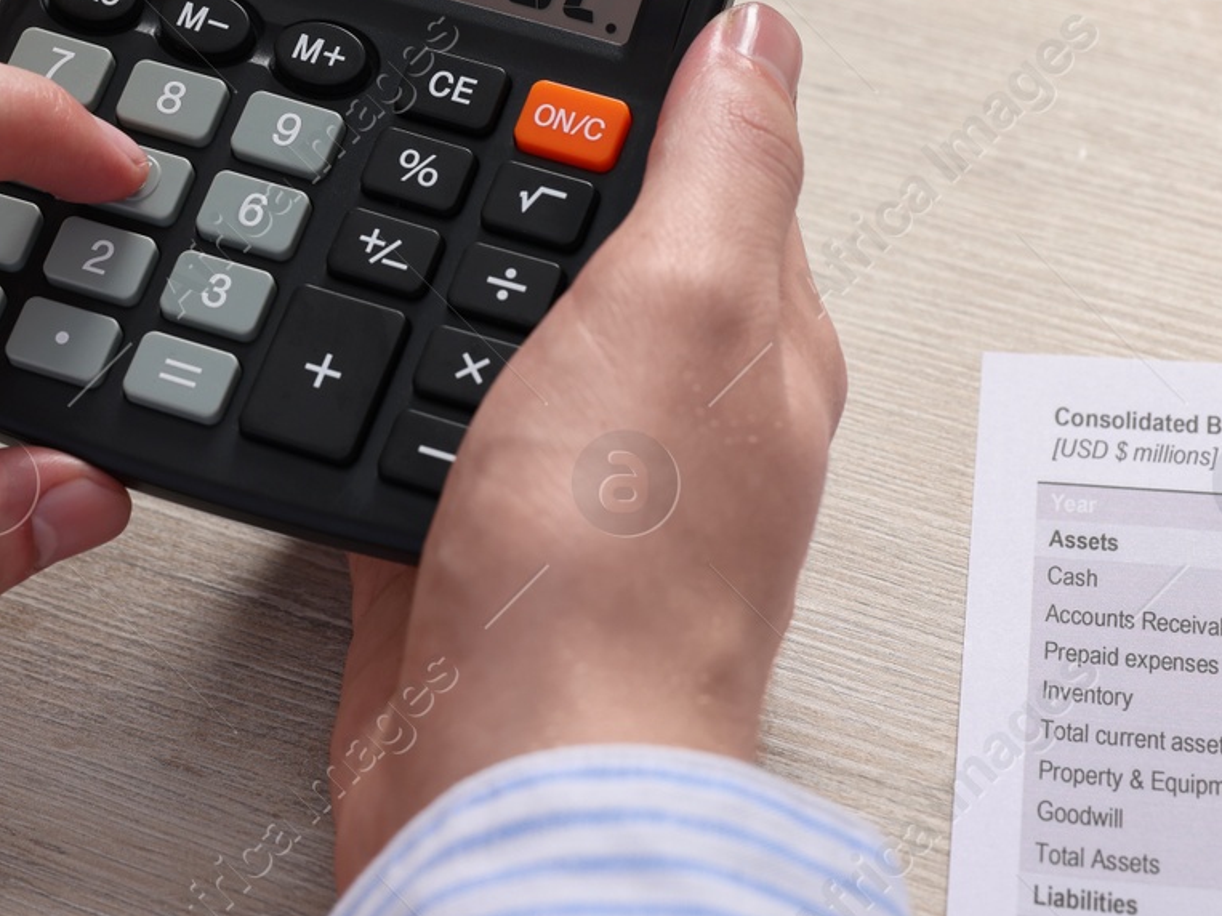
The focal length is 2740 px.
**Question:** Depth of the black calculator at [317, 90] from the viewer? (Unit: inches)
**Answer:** 16.5 inches

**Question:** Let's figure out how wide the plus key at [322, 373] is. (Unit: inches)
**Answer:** 0.7 inches

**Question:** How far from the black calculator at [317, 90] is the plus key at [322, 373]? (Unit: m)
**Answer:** 0.048 meters

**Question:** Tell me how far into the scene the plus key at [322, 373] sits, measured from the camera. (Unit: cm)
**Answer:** 39.6 centimeters

